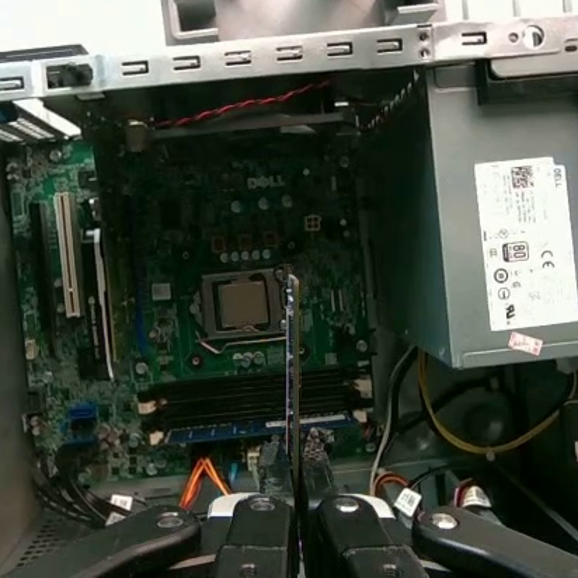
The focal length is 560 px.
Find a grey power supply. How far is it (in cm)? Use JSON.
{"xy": [498, 242], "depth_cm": 25.5}
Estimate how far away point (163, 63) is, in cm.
23.6
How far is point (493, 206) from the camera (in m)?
0.26
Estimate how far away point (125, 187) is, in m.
0.39
